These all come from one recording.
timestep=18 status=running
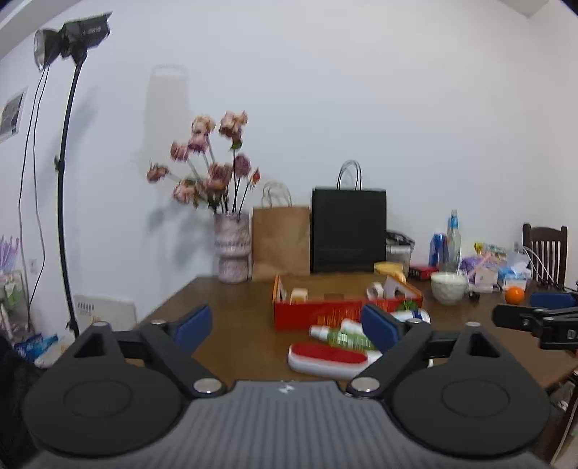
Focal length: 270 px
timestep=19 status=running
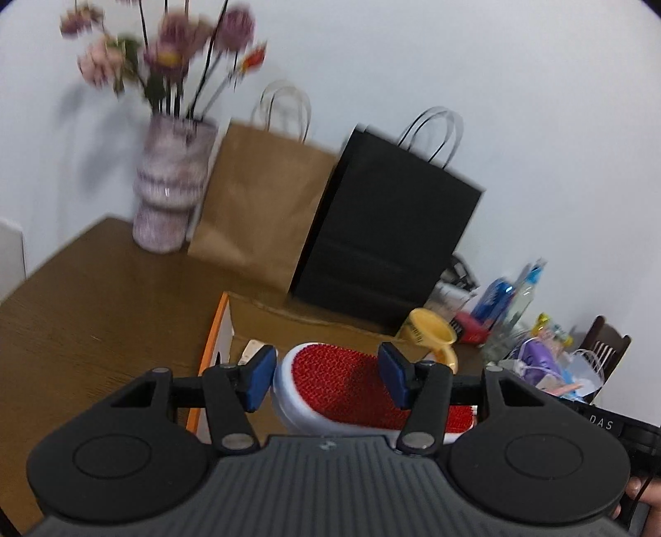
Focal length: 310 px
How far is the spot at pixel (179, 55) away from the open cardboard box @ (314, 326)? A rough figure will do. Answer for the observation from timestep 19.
Roughly 41 centimeters

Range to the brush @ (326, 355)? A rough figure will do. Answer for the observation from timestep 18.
Roughly 40 centimeters

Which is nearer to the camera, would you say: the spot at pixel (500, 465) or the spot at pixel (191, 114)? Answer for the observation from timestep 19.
The spot at pixel (500, 465)

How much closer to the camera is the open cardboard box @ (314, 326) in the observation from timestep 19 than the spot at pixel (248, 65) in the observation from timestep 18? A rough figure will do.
52 centimeters

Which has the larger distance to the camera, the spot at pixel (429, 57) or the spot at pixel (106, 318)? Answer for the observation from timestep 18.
The spot at pixel (106, 318)

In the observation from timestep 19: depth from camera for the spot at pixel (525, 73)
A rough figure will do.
Roughly 49 centimeters

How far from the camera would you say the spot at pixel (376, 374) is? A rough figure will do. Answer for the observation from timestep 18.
Roughly 7 centimeters

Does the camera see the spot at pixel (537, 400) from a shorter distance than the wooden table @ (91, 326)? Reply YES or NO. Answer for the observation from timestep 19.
YES

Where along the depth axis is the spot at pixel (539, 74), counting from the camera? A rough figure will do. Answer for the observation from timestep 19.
Roughly 48 centimeters

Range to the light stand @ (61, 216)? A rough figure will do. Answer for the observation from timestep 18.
Roughly 68 centimeters

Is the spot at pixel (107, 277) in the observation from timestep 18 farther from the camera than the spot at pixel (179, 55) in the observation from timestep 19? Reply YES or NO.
YES

